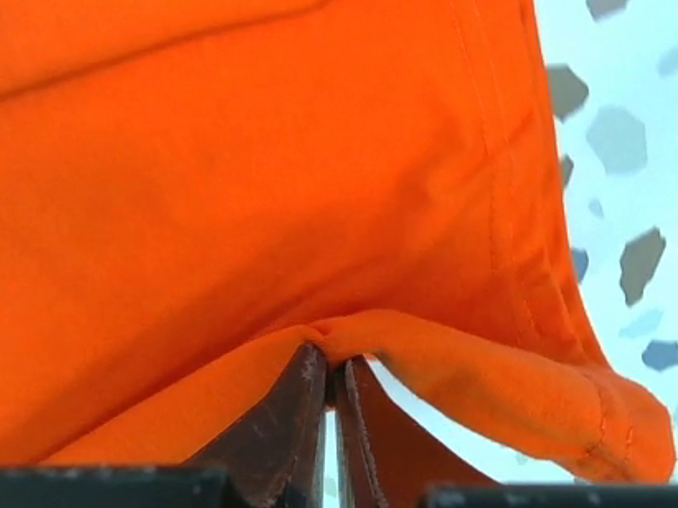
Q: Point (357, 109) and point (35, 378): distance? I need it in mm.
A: 122 millimetres
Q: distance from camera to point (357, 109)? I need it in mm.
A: 184 millimetres
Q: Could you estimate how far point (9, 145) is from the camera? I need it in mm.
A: 173 millimetres
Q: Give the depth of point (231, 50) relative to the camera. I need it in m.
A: 0.176 metres
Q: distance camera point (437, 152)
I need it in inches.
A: 7.4 inches
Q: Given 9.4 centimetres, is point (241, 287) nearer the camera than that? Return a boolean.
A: false
